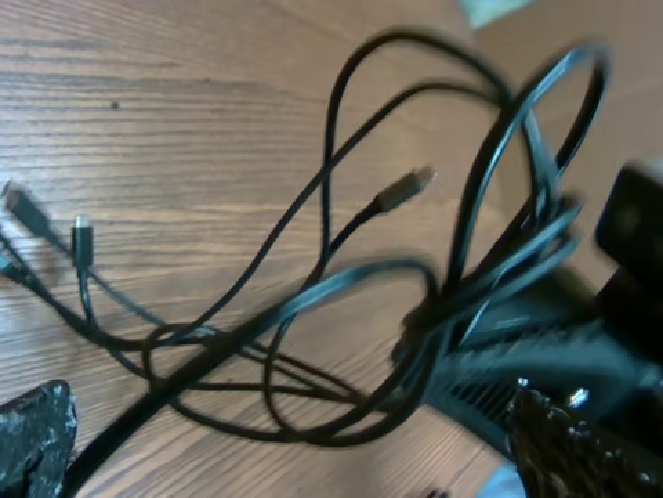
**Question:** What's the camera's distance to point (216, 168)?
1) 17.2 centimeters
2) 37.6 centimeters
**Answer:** 2)

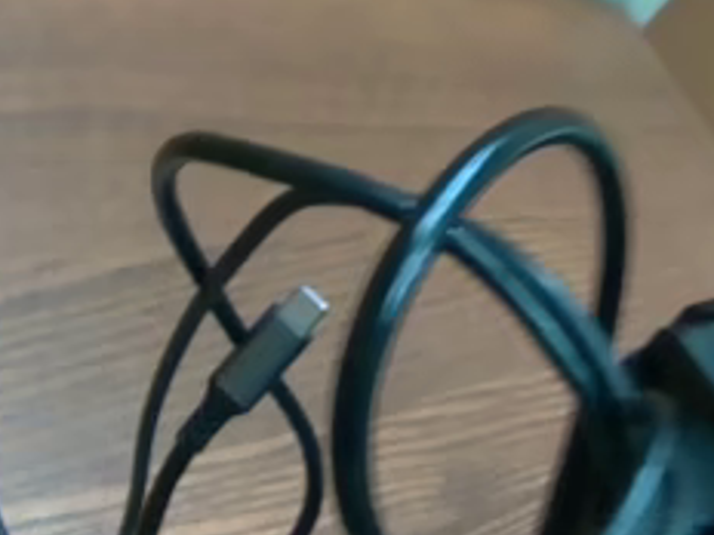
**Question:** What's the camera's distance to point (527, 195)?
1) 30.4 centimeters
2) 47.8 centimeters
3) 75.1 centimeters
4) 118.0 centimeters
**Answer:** 3)

